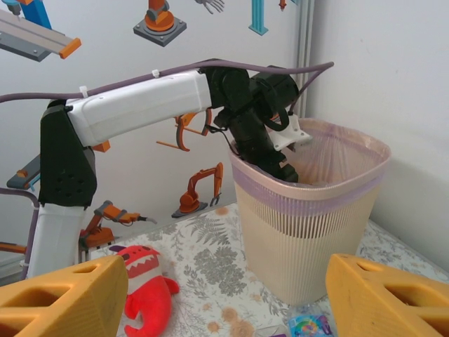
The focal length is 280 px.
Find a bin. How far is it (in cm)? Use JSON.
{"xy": [297, 224], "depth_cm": 42.4}
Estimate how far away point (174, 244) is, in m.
0.726
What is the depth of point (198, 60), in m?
0.710
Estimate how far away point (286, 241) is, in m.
0.451
